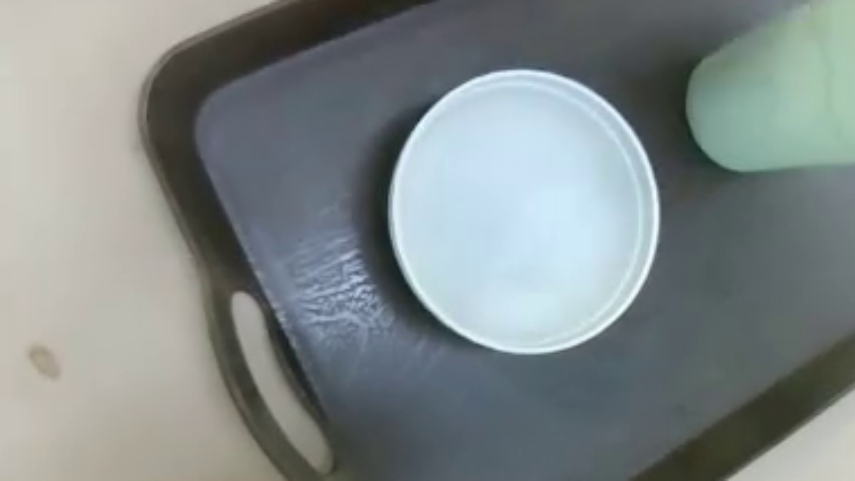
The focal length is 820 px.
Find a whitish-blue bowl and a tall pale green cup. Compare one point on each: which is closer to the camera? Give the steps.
Whitish-blue bowl: at (524, 208), depth: about 36.0 cm
Tall pale green cup: at (853, 59), depth: about 27.9 cm
Compare the depths: 27.9 < 36.0
Closer to the camera: tall pale green cup
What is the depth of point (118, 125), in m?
0.309
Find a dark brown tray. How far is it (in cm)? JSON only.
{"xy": [310, 172], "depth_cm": 33.9}
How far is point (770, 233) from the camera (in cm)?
43.3
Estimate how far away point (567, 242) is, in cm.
36.2
